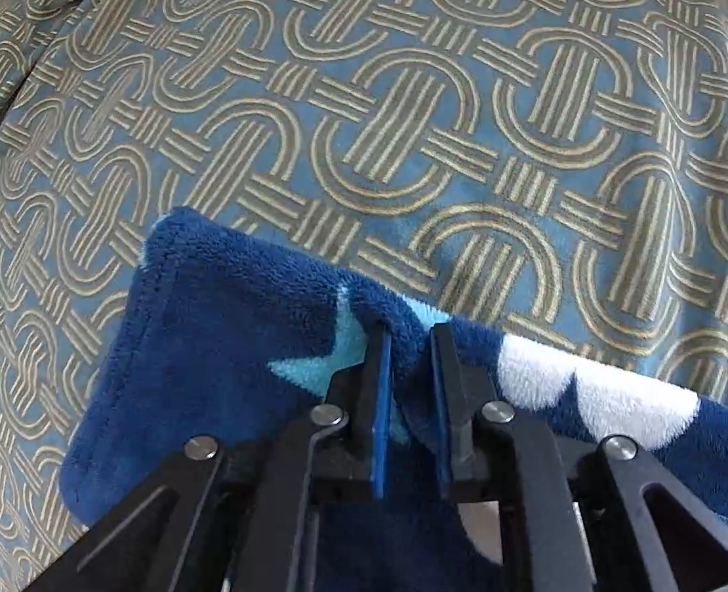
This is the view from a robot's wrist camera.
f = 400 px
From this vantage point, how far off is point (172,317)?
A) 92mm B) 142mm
B

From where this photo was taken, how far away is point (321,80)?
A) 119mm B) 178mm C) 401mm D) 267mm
B

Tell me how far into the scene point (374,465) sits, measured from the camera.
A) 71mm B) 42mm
A

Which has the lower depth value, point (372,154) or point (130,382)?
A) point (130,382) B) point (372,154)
A

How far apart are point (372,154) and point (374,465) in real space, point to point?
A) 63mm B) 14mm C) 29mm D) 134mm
D

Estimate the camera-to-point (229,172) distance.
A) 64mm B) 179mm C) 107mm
B

